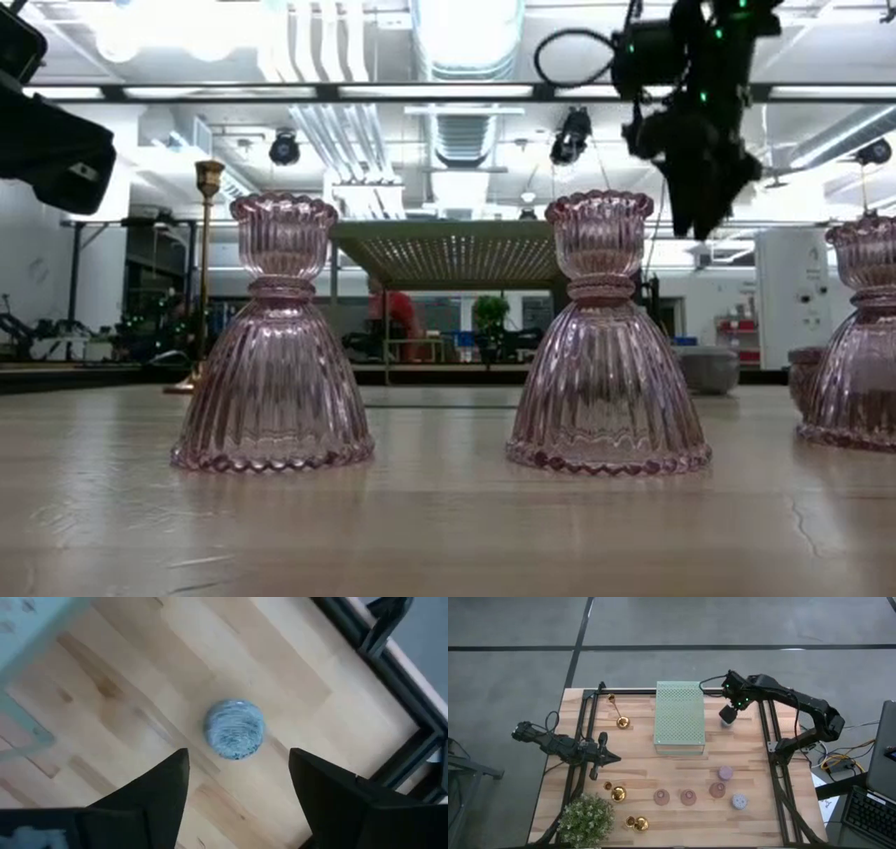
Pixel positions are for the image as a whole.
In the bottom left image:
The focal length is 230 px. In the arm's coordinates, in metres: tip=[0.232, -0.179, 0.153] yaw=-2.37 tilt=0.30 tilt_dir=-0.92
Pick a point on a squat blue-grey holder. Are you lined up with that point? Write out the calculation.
Squat blue-grey holder: pixel (235, 729)
Where the gripper would land: (227, 731)
Gap right in the image ≈ 0.007 m
Gap up in the image ≈ 0.003 m
Image right, in the arm's axes = (cos(yaw), sin(yaw)) = (cos(-2.37), sin(-2.37)) = (-0.717, -0.697)
Image up, in the arm's axes = (-sin(yaw), cos(yaw)) = (0.697, -0.717)
Move = gap right × image right + gap up × image up = 0.007 × (-0.717, -0.697) + 0.003 × (0.697, -0.717) = (-0.003, -0.007) m
Goal = tip + move = (0.232, -0.179) + (-0.003, -0.007) = (0.229, -0.186) m
Distance to move = √((-0.003)² + (-0.007)²) = 0.008 m
Lined up (within 0.02 m)? 0.008 < 0.02, so yes
